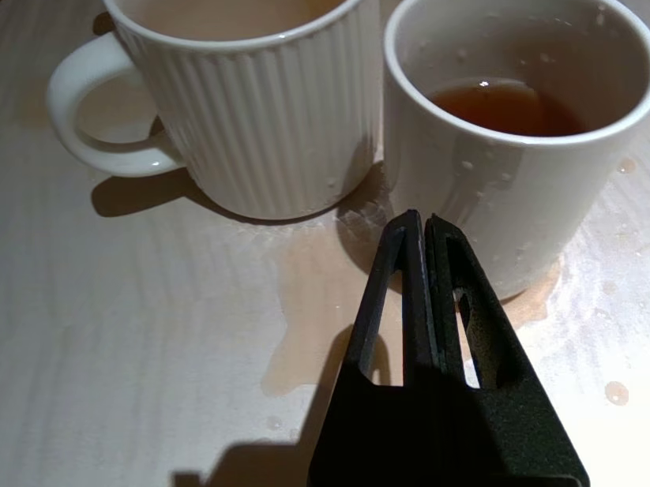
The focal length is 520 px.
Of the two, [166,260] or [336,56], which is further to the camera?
[166,260]

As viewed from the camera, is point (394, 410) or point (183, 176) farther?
point (183, 176)

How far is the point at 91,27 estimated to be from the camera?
0.346 m

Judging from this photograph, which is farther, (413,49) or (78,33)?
(78,33)

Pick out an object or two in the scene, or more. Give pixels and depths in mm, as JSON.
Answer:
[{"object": "puddle", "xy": [313, 295], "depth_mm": 228}]

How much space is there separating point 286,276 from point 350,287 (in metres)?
0.030

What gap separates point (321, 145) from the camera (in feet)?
0.723

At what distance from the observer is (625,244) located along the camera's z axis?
227mm

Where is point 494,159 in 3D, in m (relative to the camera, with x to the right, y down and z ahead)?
(0.045, -0.022, 0.134)

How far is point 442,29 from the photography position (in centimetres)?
17.1

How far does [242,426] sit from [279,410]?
0.049 feet

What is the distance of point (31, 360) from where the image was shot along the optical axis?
0.223 meters

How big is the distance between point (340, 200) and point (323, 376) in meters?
0.088

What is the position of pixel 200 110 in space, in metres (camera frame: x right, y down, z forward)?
(-0.046, -0.050, 0.199)

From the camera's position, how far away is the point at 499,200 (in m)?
0.147

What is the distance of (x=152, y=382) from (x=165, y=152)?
9.9 centimetres

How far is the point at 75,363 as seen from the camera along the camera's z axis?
0.221 m

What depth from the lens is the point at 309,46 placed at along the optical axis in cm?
18.2
